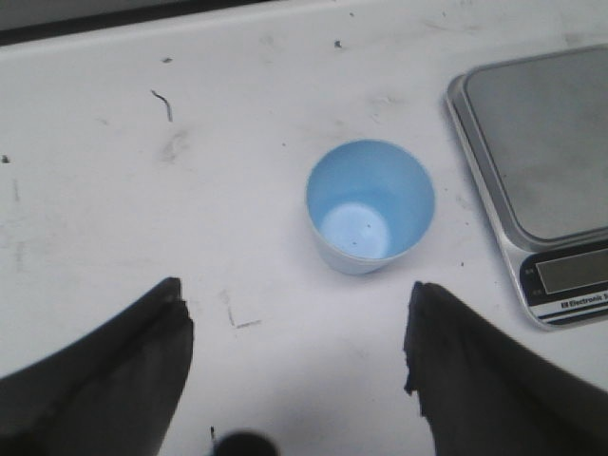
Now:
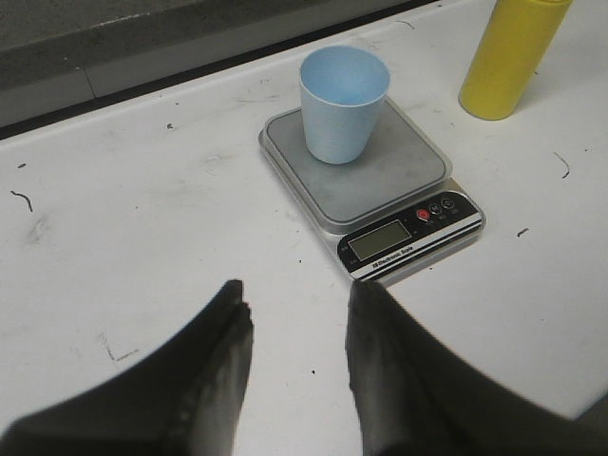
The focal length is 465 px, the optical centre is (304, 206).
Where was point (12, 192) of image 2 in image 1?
[153, 92]
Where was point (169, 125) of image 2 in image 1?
[337, 43]
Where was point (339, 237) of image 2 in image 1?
[526, 253]
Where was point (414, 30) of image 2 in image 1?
out of view
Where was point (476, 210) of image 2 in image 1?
out of view
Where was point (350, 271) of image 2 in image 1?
[530, 303]
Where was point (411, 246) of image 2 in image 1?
out of view
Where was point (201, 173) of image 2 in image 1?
[364, 117]
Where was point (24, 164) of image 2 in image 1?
[169, 59]
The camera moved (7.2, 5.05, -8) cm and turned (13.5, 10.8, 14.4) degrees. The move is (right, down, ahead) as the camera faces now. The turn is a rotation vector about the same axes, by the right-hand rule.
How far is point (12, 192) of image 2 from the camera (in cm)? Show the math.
Same point in image 1: (153, 92)
Lens distortion: small
Corrected for the turn = (153, 92) rotated by (-13.5, -10.8, -14.4) degrees = (41, 253)
Parallax in y = 253 − 192 = 61 px
Pixels from centre = 253 − 206 = 47 px
Depth = (focal length × move down − pixels from centre × move ahead) / parallax = (465 × 5.05 − 47 × (-8)) / 61 = (2348.25 − (-376)) / 61 = 2724.25 / 61 = 44.7 cm
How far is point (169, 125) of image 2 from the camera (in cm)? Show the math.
Same point in image 1: (337, 43)
Lens distortion: small
Corrected for the turn = (337, 43) rotated by (-13.5, -10.8, -14.4) degrees = (223, 165)
Parallax in x = 223 − 169 = 54 px
Pixels from centre = 223 − 304 = -81 px
Depth = (focal length × move right − pixels from centre × move ahead) / parallax = (465 × 7.2 − (-81) × (-8)) / 54 = (3348 − 648) / 54 = 2700 / 54 = 50.0 cm
